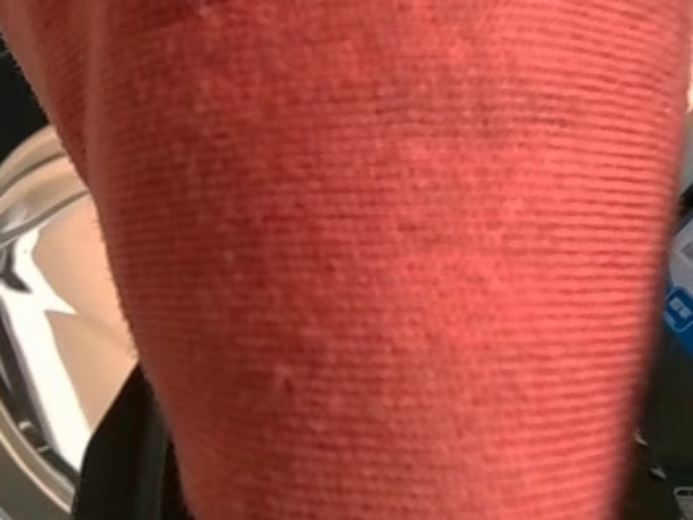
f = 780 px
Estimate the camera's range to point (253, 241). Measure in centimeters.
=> It's 5.7 cm away.
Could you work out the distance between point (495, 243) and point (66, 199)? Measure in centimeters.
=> Around 34.4 cm.
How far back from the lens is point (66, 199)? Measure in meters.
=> Around 0.369 m.
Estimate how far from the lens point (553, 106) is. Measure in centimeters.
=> Roughly 6.0 cm.
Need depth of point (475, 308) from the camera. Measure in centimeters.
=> Around 5.9 cm.
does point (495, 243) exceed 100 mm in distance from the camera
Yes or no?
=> No
